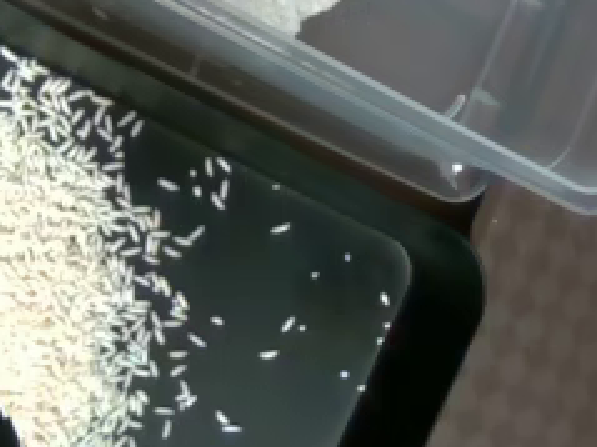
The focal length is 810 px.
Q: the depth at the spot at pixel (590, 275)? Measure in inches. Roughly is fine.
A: Approx. 14 in
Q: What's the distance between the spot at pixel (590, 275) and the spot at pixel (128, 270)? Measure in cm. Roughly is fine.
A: Approx. 20 cm
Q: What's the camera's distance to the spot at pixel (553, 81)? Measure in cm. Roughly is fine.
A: Approx. 31 cm
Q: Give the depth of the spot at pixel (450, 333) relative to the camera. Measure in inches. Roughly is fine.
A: Approx. 13 in
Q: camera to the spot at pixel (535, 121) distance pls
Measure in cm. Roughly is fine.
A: Approx. 31 cm
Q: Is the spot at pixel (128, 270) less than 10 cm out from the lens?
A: No
